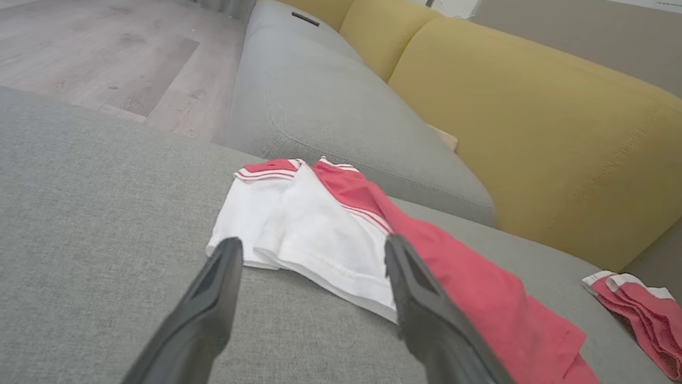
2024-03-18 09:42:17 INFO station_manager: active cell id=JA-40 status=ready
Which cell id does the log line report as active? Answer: JA-40
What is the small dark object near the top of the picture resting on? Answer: It is resting on the grey seat of the sofa.
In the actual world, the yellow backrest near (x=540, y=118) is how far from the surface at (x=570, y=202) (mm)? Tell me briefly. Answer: About 216 mm.
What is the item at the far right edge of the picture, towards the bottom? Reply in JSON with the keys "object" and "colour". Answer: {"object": "folded cloth", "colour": "red and white"}
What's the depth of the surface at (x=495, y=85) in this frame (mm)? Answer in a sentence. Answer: I'd say 1041 mm.
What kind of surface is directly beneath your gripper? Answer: It is a grey fabric surface, part of a sofa.
